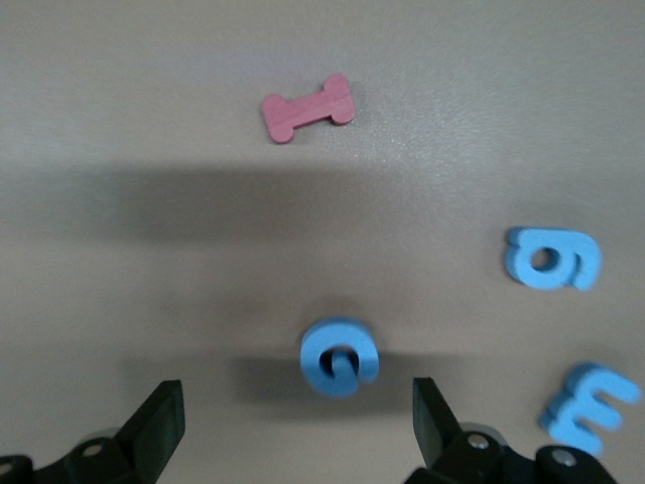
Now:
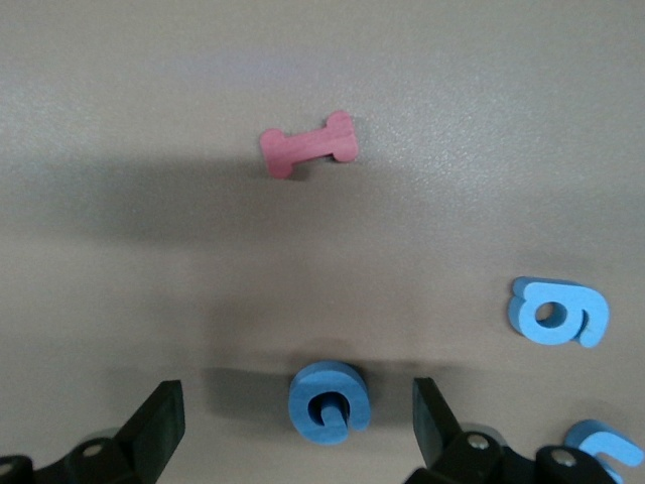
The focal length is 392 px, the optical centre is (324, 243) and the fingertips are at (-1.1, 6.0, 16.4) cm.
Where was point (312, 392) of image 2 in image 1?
[322, 346]
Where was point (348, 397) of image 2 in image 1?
[356, 348]
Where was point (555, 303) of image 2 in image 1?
[549, 248]
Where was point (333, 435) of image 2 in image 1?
[344, 385]
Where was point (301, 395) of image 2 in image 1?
[312, 350]
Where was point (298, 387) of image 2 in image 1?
[309, 342]
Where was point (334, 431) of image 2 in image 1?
[344, 382]
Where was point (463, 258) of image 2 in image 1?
[459, 212]
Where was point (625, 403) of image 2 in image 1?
[620, 343]
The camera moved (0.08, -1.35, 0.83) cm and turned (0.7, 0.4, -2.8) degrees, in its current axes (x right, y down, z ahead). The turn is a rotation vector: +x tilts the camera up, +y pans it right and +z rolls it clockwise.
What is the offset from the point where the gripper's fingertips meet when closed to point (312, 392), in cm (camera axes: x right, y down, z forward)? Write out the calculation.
In image 1: (322, 346)
Lens distortion: small
Without the rotation = (322, 346) rotated by (-0.7, -0.4, 2.8) degrees = (314, 351)
Disparity in y = 351 - 392 = -41 px
Pixels from centre = 351 - 243 = 108 px
Depth = (focal length * move down - pixels from centre * move ahead) / disparity = (392 * (-1.35) - 108 * 0.83) / (-41) = (-529.2 - 89.64) / (-41) = -618.84 / (-41) = 15.1 cm
Right of the camera = (x - centre x) * depth / focal length = (312 - 324) * 15.1 / 392 = -0.5 cm
Down from the camera = (y - centre y) * depth / focal length = (392 - 243) * 15.1 / 392 = 5.7 cm
From the fingertips = (right, down, depth) - fingertips = (-0.5, 5.7, 15.1) - (-1.1, 6.0, 16.4) = (0.6, -0.3, -1.3) cm
If I closed now, would that point be between the fingertips? yes
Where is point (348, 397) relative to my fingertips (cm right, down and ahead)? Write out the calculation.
In image 1: (356, 348)
Lens distortion: small
Without the rotation = (356, 348) rotated by (-0.7, -0.4, 2.8) degrees = (348, 354)
Disparity in y = 354 - 397 = -43 px
Pixels from centre = 354 - 243 = 111 px
Depth = (focal length * move down - pixels from centre * move ahead) / disparity = (392 * (-1.35) - 111 * 0.83) / (-43) = (-529.2 - 92.13) / (-43) = -621.33 / (-43) = 14.4 cm
Right of the camera = (x - centre x) * depth / focal length = (348 - 324) * 14.4 / 392 = 0.9 cm
Down from the camera = (y - centre y) * depth / focal length = (397 - 243) * 14.4 / 392 = 5.7 cm
From the fingertips = (right, down, depth) - fingertips = (0.9, 5.7, 14.4) - (-1.1, 6.0, 16.4) = (2.0, -0.3, -2.0) cm
If I closed now, would that point be between the fingertips? yes
